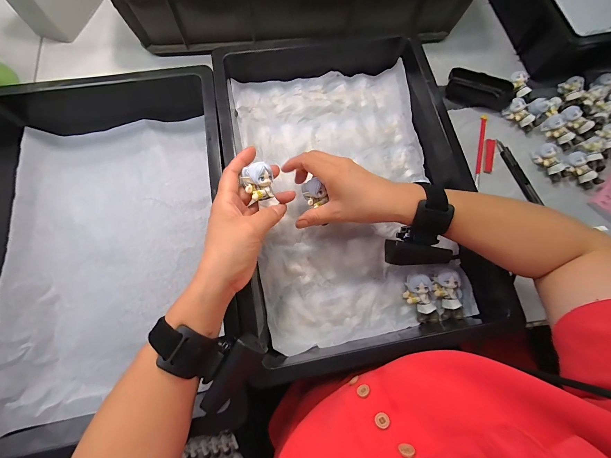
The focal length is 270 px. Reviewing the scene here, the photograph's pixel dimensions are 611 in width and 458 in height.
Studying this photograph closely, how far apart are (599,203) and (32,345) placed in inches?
32.28

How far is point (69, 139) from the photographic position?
0.417 meters

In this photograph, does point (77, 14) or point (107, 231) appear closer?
point (107, 231)

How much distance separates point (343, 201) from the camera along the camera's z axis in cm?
29.9

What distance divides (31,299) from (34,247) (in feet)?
0.223

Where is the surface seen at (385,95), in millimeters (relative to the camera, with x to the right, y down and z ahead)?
(134, -222, 451)

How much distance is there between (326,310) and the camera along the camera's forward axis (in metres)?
0.352

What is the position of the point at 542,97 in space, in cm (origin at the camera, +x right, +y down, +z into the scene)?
(40.4, -22.4, 46.0)

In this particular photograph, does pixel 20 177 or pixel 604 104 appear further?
pixel 604 104

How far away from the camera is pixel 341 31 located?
18.83 inches

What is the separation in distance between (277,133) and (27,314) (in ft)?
1.349

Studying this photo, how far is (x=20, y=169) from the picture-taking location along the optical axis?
1.237ft

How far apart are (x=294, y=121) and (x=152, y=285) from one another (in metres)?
0.321

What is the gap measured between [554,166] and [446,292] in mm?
295

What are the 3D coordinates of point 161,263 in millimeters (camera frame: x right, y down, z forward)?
(-196, 47, 369)

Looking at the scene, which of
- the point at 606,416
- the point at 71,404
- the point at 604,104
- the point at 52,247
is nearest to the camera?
the point at 606,416

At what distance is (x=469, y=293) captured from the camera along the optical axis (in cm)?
35.9

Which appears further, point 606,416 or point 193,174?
point 193,174

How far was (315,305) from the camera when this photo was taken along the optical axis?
1.158 feet

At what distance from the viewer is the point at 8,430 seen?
31.4cm

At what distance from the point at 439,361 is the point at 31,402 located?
461 millimetres

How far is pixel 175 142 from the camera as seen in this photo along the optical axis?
0.425 meters

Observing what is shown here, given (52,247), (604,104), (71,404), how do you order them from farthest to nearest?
1. (604,104)
2. (52,247)
3. (71,404)
